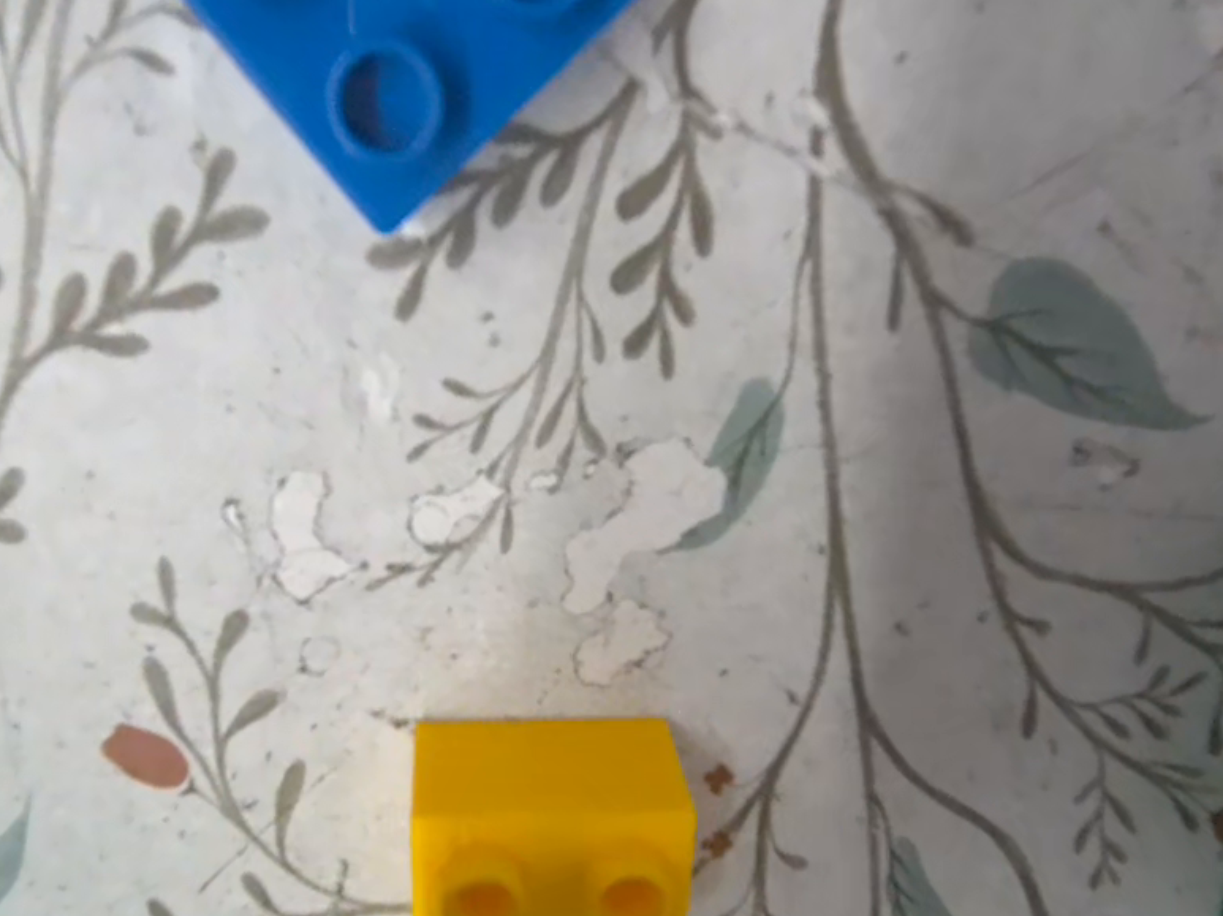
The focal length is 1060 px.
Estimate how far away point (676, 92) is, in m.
0.110
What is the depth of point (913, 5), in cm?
10.9
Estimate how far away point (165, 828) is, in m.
0.136
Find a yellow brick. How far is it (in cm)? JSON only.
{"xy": [549, 825], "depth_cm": 11.7}
